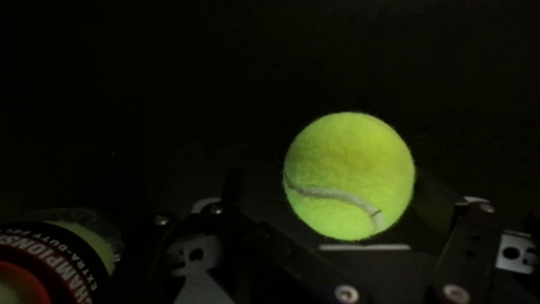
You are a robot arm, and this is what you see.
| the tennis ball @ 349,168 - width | 64 millimeters |
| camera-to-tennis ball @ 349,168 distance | 143 millimeters |
